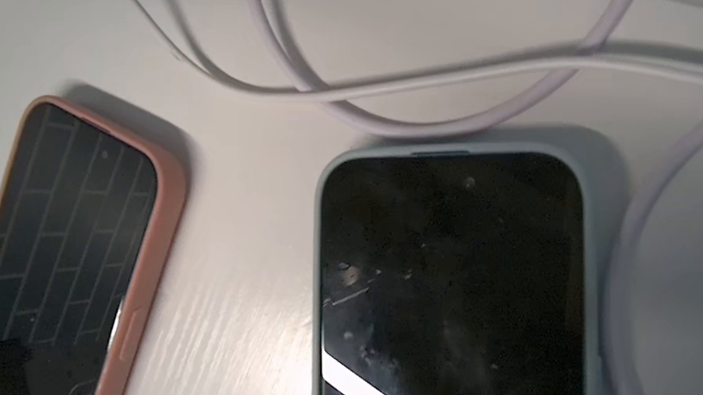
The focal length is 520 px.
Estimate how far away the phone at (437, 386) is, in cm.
13.8
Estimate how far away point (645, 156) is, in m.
0.13
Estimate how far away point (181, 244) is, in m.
0.18
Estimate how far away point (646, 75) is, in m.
0.13
